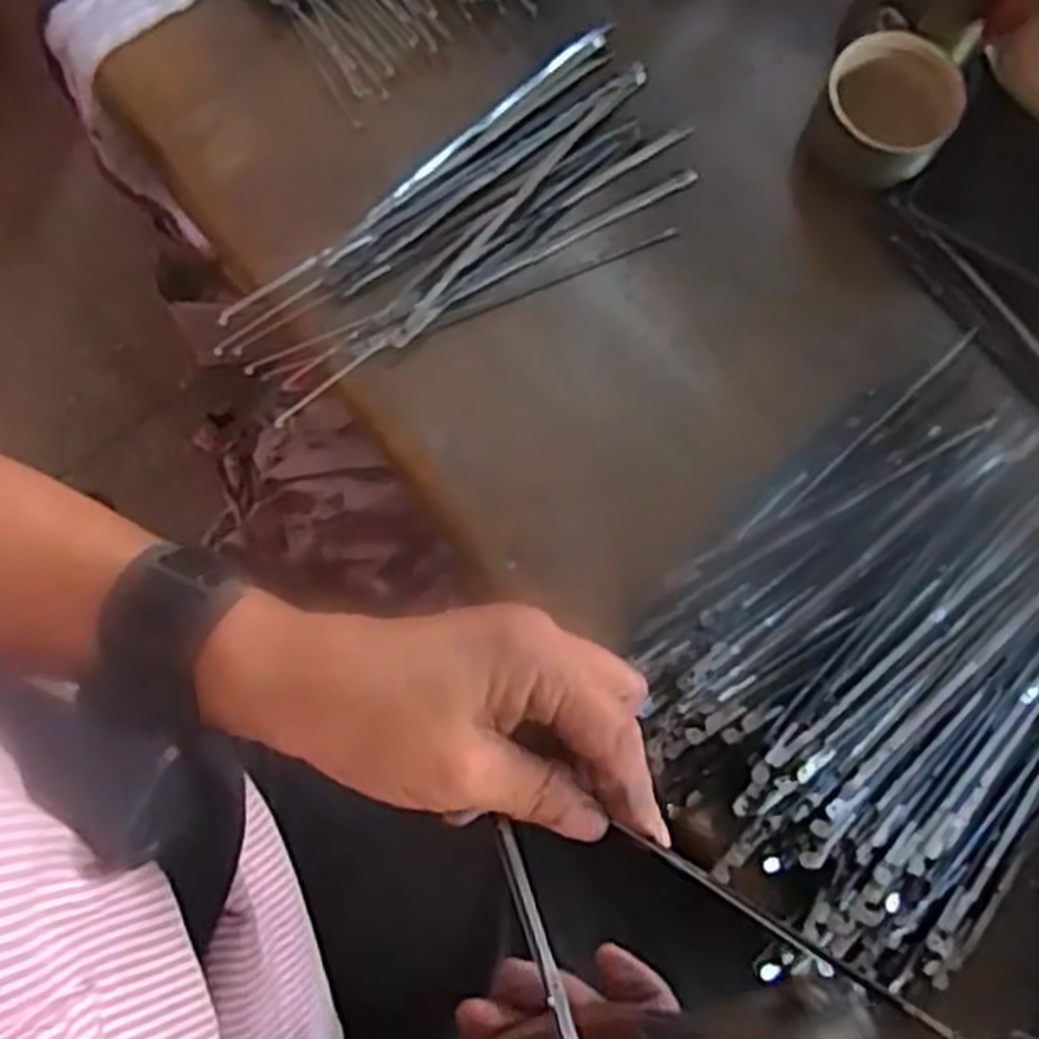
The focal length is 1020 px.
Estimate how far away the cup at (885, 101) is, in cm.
50.0
